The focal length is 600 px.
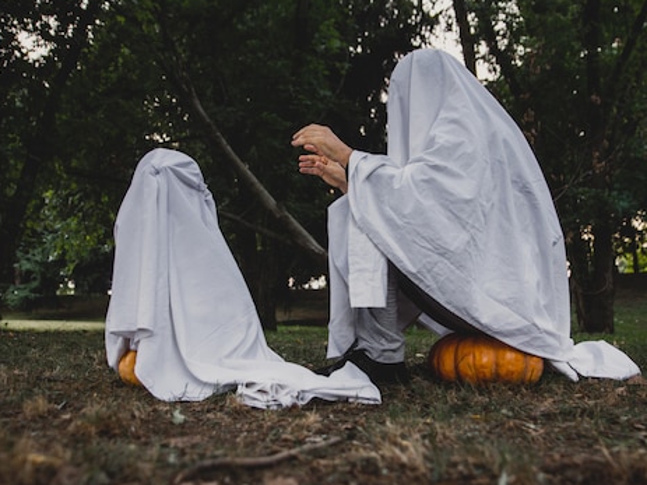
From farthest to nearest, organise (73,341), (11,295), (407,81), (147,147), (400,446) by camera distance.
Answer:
(11,295), (147,147), (73,341), (407,81), (400,446)

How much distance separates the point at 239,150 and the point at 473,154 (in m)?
7.99

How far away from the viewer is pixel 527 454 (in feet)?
7.23

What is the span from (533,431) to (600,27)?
31.9 ft

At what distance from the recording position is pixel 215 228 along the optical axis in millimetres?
4450

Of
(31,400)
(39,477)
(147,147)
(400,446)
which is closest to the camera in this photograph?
(39,477)

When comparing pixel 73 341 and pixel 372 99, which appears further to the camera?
pixel 372 99

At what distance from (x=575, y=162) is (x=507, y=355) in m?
7.53

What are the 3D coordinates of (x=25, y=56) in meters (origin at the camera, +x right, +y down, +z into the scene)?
(-3.98, -2.49, 8.10)

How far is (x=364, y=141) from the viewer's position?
14.3 meters

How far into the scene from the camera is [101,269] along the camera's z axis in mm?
23008

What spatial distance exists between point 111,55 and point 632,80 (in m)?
8.99

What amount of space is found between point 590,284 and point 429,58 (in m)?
8.54

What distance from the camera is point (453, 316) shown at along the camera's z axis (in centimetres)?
380

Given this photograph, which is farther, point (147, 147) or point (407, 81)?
point (147, 147)

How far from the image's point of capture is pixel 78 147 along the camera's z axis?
9.92 meters

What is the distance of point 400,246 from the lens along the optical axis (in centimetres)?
358

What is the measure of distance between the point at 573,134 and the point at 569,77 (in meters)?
1.23

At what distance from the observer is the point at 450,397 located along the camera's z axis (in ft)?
11.1

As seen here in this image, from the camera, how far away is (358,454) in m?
2.24

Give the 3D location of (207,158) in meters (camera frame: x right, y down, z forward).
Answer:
(-2.31, -1.67, 11.99)

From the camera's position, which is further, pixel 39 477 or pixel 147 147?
pixel 147 147

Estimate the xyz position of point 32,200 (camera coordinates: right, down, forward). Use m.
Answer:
(-5.82, -0.84, 12.13)
